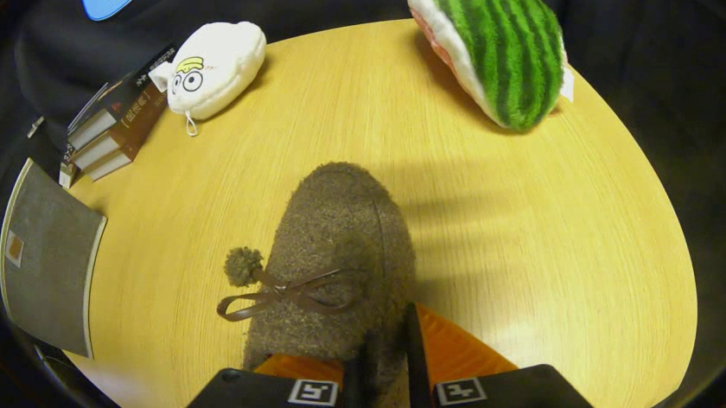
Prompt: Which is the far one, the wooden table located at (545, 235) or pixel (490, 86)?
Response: pixel (490, 86)

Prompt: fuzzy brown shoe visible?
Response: yes

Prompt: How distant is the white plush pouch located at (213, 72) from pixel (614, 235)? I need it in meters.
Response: about 0.48 m

